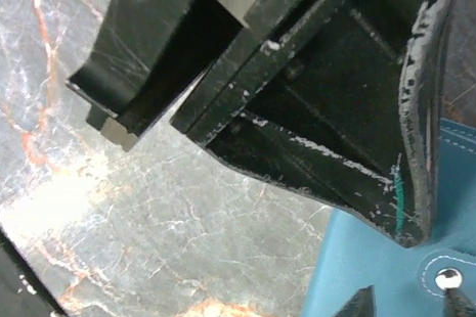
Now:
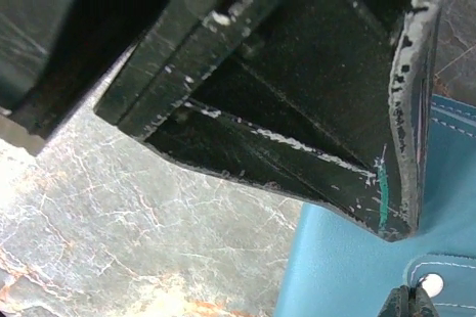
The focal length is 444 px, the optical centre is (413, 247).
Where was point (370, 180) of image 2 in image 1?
[387, 186]
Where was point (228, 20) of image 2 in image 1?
[279, 46]
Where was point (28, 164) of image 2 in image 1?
[101, 179]
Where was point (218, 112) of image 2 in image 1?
[265, 122]
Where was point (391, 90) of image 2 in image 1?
[401, 101]
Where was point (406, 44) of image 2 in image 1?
[410, 62]
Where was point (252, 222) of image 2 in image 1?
[285, 232]
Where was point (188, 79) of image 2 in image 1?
[245, 92]
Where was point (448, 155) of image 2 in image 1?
[459, 172]
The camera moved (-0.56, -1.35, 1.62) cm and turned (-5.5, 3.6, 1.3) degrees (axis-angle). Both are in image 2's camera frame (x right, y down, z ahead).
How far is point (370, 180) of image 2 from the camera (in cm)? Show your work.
Match in image 1: (387, 186)
Lens distortion: small
With the camera's turn undone = (387, 186) rotated by (5.5, -3.6, -1.3) degrees = (356, 142)
Parallax in y = 142 - 180 = -38 px
Pixels from centre = 142 - 247 = -105 px
Depth = (focal length * move down - pixels from centre * move ahead) / parallax = (444 * (-1.35) - (-105) * 1.62) / (-38) = (-599.4 - (-170.1)) / (-38) = -429.3 / (-38) = 11.3 cm
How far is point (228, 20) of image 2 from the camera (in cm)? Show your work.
Match in image 1: (279, 46)
Lens distortion: small
With the camera's turn undone = (279, 46) rotated by (5.5, -3.6, -1.3) degrees = (235, -9)
Parallax in y = -9 - 20 = -29 px
Pixels from centre = -9 - 247 = -256 px
Depth = (focal length * move down - pixels from centre * move ahead) / parallax = (444 * (-1.35) - (-256) * 1.62) / (-29) = (-599.4 - (-414.72)) / (-29) = -184.68 / (-29) = 6.4 cm
